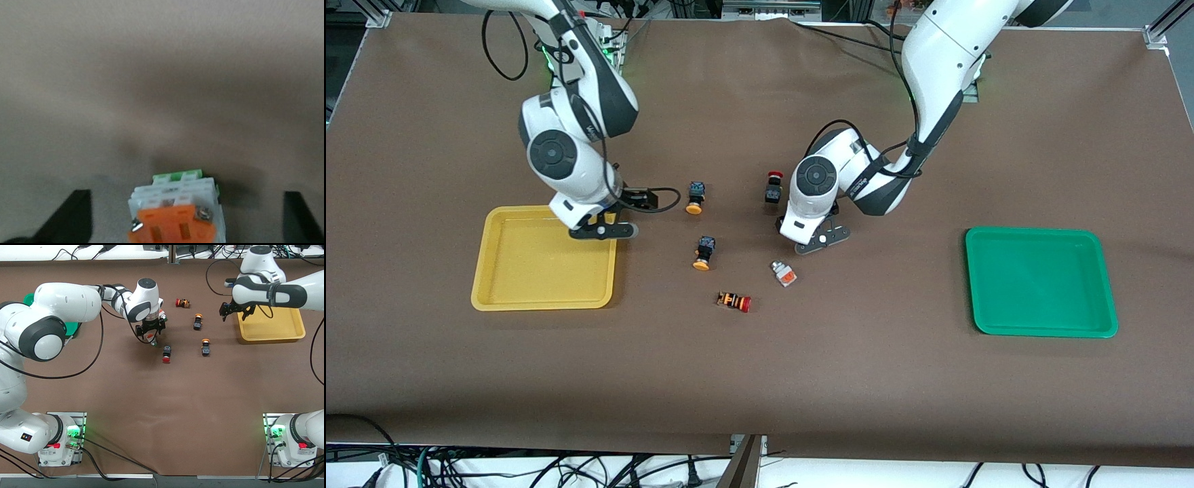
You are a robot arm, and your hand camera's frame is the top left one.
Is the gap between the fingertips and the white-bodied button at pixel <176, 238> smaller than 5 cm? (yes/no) yes
